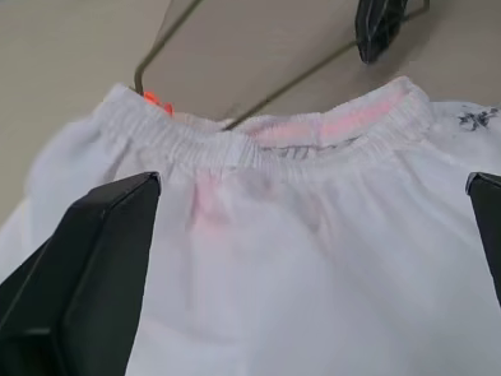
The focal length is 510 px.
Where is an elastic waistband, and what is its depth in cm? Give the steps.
Location: (358, 131)
Endpoints: (104, 134), (430, 125)
Apparent span = √((430 − 104)² + (134 − 125)²) = 326 px
True span ≈ 22.1 cm
Distance = focal length × true span / apparent span = 510 × 22.1 / 326 = 34.6 cm
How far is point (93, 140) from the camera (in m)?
0.355
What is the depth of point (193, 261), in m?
0.283
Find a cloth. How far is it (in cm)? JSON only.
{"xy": [321, 306], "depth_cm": 24.8}
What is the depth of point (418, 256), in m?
0.255
